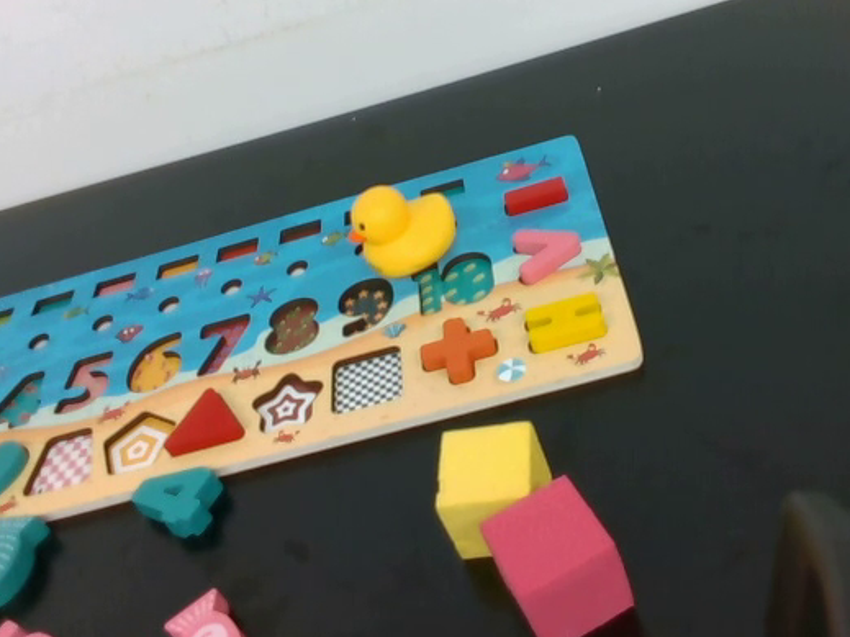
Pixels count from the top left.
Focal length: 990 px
A gripper closing on the pink cube @ (x=559, y=562) needs an opening of about 3.4 centimetres.
The pink cube @ (x=559, y=562) is at a depth of 29.0 centimetres.
